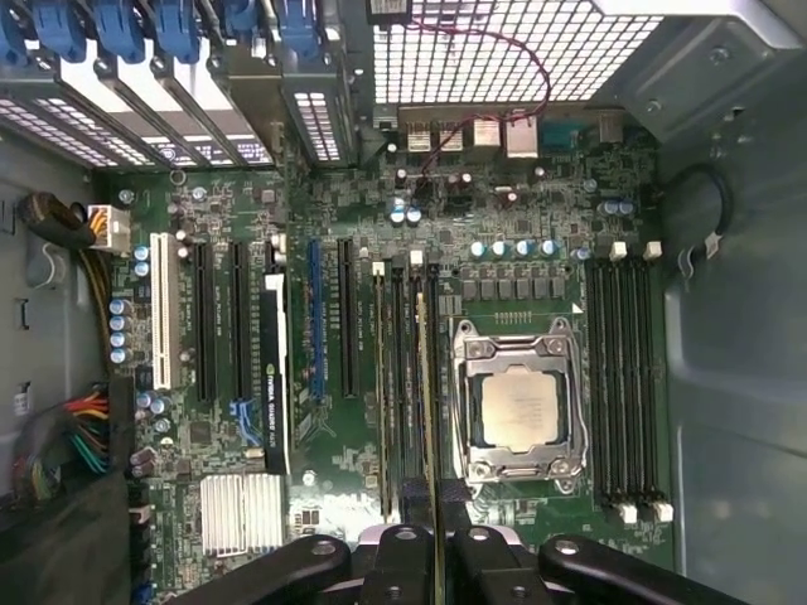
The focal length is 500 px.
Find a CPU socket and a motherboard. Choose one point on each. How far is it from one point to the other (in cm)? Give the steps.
CPU socket: at (520, 429), depth ≈ 28.4 cm
Motherboard: at (387, 340), depth ≈ 28.8 cm
Difference in the image plane ≈ 9.1 cm
Depth difference = 28.8 - 28.4 = 0.4 cm
Distance = √(difference in the image plane² + depth difference²) = √(9.1² + 0.4²) = 9.1 cm
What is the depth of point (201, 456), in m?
0.284
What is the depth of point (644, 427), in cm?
29.0
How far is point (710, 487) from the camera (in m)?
0.261
